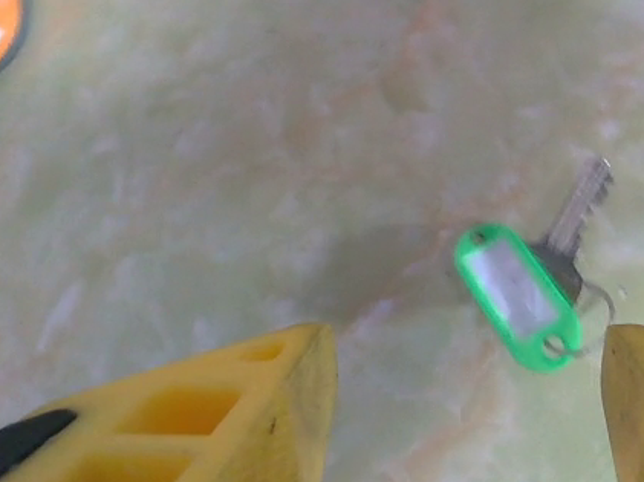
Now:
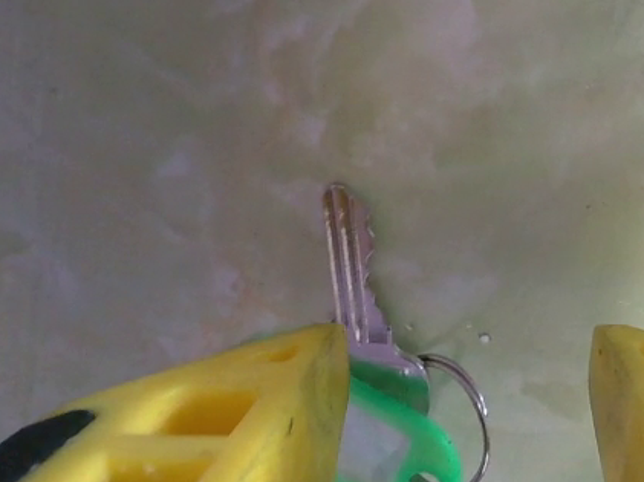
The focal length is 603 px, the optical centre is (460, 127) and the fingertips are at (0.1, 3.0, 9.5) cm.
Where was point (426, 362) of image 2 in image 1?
[585, 284]
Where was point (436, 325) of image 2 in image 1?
[601, 268]
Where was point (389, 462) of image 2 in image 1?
[535, 326]
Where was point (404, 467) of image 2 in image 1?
[546, 331]
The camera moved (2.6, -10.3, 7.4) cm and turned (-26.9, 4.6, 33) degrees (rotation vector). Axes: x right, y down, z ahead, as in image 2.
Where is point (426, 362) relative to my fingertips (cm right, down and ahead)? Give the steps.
Same point in image 1: (585, 284)
Lens distortion: small
With the camera's turn undone = (585, 284) rotated by (26.9, -4.6, -33) degrees = (523, -70)
Parallax in y = -70 - 362 = -432 px
Pixels from centre = -70 - 127 = -197 px
Depth = (focal length * move down - pixels from centre * move ahead) / parallax = (603 * (-10.3) - (-197) * 7.4) / (-432) = (-6210.9 - (-1457.8)) / (-432) = -4753.1 / (-432) = 11.0 cm
Right of the camera = (x - centre x) * depth / focal length = (426 - 460) * 11.0 / 603 = -0.6 cm
Down from the camera = (y - centre y) * depth / focal length = (362 - 127) * 11.0 / 603 = 4.3 cm
Offset = (right, down, depth) - fingertips = (-0.6, 4.3, 11.0) - (0.1, 3.0, 9.5) = (-0.7, 1.3, 1.5) cm
Between the fingers? no
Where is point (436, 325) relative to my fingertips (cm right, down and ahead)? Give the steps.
Same point in image 1: (601, 268)
Lens distortion: small
With the camera's turn undone = (601, 268) rotated by (26.9, -4.6, -33) degrees = (529, -93)
Parallax in y = -93 - 325 = -418 px
Pixels from centre = -93 - 127 = -220 px
Depth = (focal length * move down - pixels from centre * move ahead) / parallax = (603 * (-10.3) - (-220) * 7.4) / (-418) = (-6210.9 - (-1628)) / (-418) = -4582.9 / (-418) = 11.0 cm
Right of the camera = (x - centre x) * depth / focal length = (436 - 460) * 11.0 / 603 = -0.4 cm
Down from the camera = (y - centre y) * depth / focal length = (325 - 127) * 11.0 / 603 = 3.6 cm
Offset = (right, down, depth) - fingertips = (-0.4, 3.6, 11.0) - (0.1, 3.0, 9.5) = (-0.5, 0.6, 1.5) cm
Between the fingers? maybe
